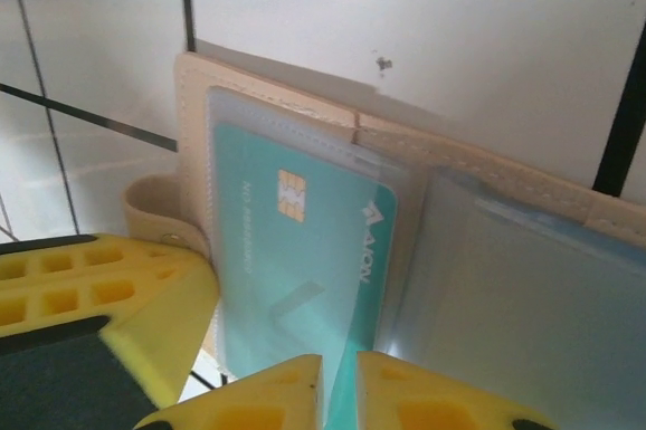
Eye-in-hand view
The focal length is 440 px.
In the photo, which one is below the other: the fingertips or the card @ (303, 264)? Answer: The fingertips
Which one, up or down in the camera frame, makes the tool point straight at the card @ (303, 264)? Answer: Up
